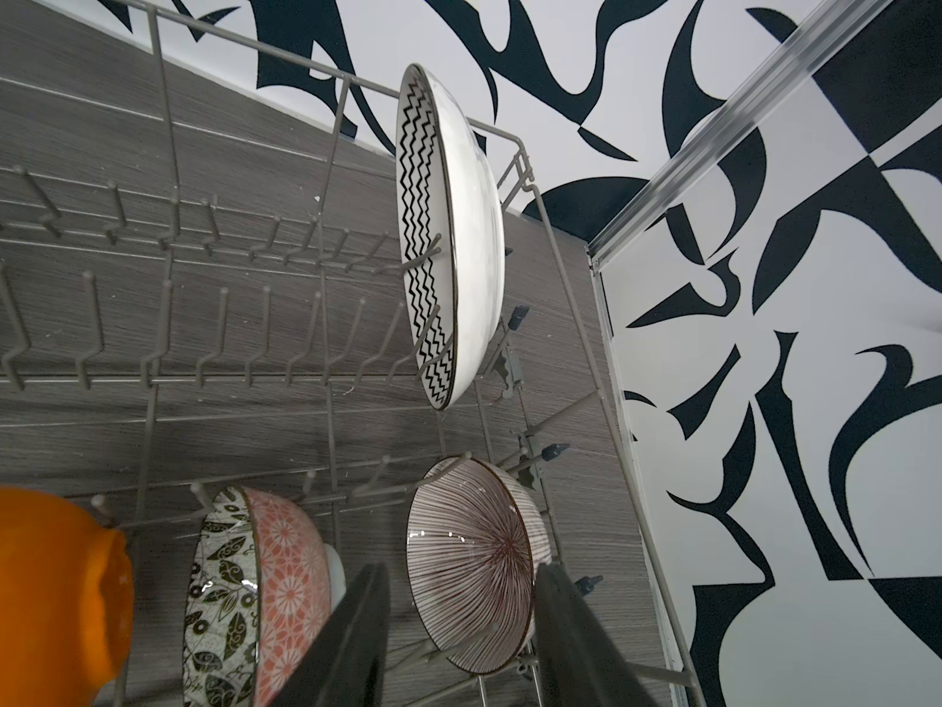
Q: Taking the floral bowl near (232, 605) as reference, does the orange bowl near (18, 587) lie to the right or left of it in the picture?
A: left
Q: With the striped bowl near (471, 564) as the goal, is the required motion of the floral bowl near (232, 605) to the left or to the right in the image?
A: right
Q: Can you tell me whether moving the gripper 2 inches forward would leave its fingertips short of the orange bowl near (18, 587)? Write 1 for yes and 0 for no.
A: 0
